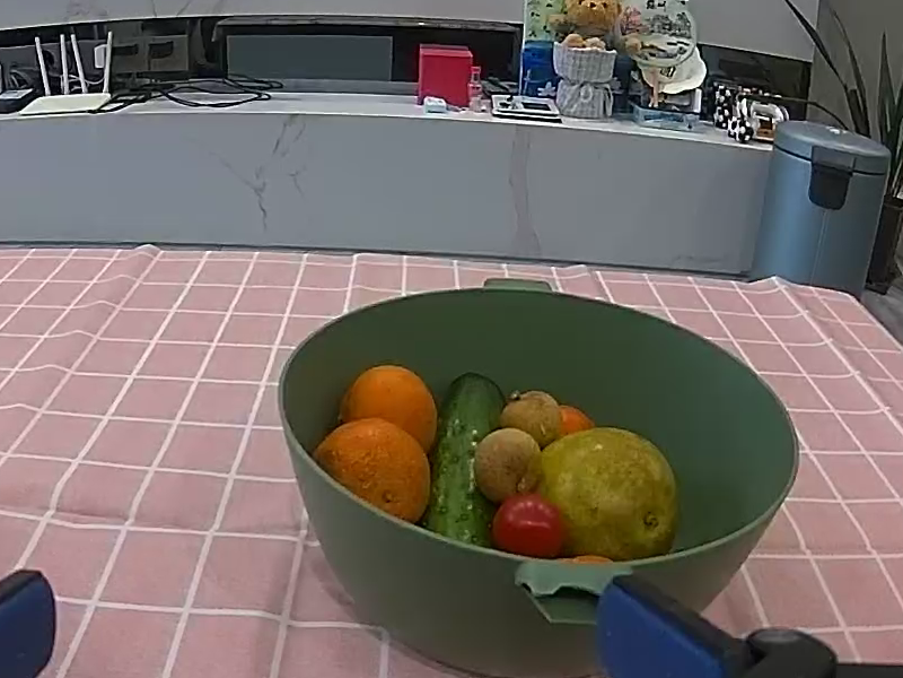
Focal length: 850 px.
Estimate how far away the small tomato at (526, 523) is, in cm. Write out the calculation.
Actual size ≈ 2.6 cm
Opposite edges: (494, 517), (566, 532)
Size in the image = √((566 − 494)² + (532 − 517)²) = 74 px
Depth = focal length × actual size ÷ size in the image = 850 × 2.6 ÷ 74 = 29.9 cm
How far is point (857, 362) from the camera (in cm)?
50.9
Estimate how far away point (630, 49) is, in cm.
170.9
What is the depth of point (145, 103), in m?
1.810
